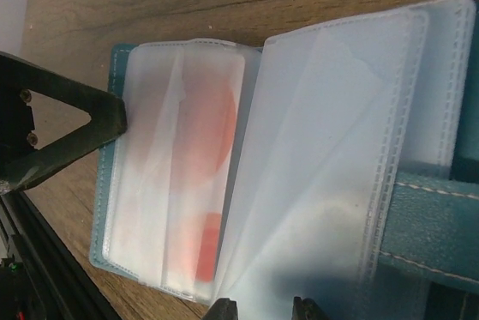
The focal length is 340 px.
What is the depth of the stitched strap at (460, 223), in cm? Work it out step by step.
Actual size ≈ 2.1 cm
Edges: (448, 286), (469, 183)
Size in pixels = √((469 − 448)² + (286 − 183)²) = 105 px
Depth = focal length × actual size ÷ size in pixels = 340 × 2.1 ÷ 105 = 6.8 cm
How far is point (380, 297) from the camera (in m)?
0.078
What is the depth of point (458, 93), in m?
0.068
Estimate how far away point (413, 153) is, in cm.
7.0
